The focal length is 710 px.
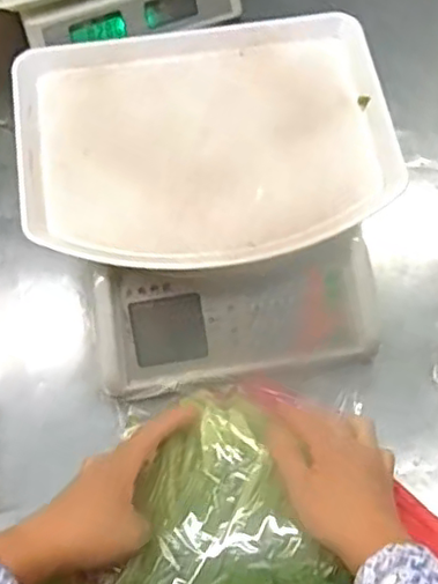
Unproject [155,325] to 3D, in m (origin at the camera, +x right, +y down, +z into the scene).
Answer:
(-0.051, 0.029, 0.584)

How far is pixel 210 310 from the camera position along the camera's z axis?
0.586 m

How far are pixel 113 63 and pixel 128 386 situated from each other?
0.926 ft

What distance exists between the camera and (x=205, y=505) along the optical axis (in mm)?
506

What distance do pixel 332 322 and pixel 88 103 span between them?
0.271m

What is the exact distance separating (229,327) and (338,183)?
0.145 m

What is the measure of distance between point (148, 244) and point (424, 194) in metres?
0.308

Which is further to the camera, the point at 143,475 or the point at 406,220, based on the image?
the point at 406,220

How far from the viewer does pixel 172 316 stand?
23.04 inches

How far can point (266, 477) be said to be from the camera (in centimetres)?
50.9

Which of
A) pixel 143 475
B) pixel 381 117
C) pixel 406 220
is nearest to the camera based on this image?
pixel 143 475

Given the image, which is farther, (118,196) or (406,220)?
(406,220)

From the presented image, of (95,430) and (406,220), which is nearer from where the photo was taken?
(95,430)

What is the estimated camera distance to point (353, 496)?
0.481 metres

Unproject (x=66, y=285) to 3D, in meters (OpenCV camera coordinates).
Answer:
(-0.145, -0.004, 0.692)

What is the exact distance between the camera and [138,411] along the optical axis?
0.613 meters

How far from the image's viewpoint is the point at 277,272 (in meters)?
0.584

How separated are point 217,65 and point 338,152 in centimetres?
13.1

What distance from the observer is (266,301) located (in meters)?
0.586

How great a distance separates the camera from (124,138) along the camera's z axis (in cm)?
59.9

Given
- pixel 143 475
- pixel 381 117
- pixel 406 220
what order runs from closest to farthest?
1. pixel 143 475
2. pixel 381 117
3. pixel 406 220

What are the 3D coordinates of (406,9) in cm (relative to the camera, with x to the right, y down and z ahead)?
(23.9, -35.3, 93.6)

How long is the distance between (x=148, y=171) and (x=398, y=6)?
20.48 inches
